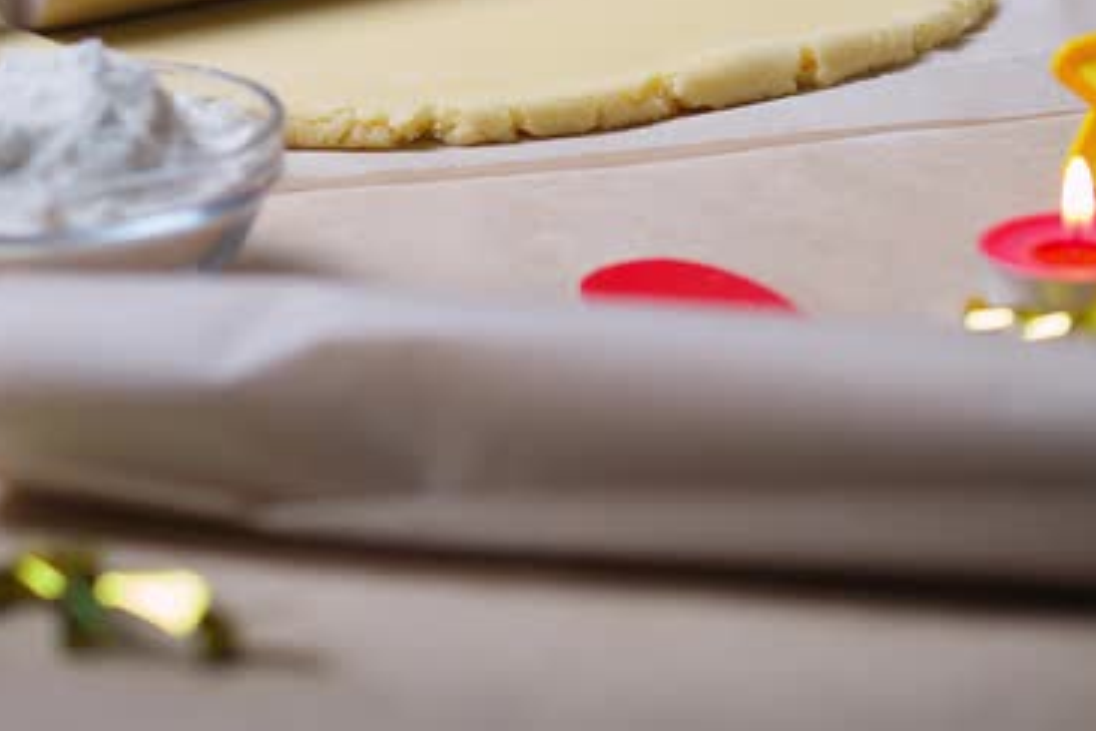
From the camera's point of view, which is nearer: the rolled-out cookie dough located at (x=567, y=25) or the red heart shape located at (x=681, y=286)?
The red heart shape, it seems.
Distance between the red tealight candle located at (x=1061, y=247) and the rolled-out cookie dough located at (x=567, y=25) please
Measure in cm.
Roughly 24.0 cm in a straight line.
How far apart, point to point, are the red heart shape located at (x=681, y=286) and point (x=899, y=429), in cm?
Straight line: 12.4 cm.
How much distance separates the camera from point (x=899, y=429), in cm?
Point (x=899, y=429) sits about 58.2 cm away.
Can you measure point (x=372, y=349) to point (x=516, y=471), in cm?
Best guess: 3.7 cm.
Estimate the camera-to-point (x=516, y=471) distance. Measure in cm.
It's roughly 59.3 cm from the lens.
